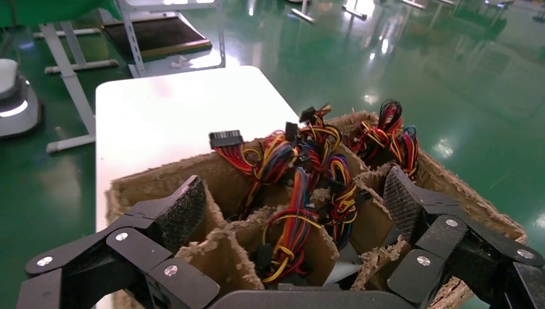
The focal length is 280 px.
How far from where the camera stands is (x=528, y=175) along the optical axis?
1717 mm

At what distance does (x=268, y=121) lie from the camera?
2.770 feet

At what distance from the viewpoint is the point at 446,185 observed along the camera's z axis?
364 millimetres

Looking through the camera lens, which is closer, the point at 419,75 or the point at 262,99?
the point at 262,99

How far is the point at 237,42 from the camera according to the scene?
2885mm

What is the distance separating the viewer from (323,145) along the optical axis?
1.266 feet

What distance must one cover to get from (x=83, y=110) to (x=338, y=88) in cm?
179.4

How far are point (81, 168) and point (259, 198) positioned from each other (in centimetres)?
153.1

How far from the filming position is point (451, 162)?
176.3cm

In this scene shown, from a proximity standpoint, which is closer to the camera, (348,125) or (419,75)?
(348,125)

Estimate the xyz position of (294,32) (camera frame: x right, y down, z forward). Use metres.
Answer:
(0.226, -1.414, 3.148)

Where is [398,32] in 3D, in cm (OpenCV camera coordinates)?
(148.8, -150.3, 333.3)

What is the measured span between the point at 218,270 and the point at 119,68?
8.213ft

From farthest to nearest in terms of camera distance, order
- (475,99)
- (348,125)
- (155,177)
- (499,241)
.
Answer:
(475,99) → (348,125) → (155,177) → (499,241)

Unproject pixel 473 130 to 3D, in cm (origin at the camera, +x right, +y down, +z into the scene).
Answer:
(144.5, -20.2, 201.9)

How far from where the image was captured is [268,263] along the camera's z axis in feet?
1.021

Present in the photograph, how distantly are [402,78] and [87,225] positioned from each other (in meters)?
2.571

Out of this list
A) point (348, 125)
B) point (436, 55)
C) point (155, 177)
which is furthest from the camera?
point (436, 55)

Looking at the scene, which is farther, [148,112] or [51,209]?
[51,209]

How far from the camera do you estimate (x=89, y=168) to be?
1.521 m

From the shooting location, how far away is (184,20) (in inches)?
76.33

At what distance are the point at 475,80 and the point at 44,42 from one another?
403.1 centimetres

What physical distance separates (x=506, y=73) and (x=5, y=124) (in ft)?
13.107
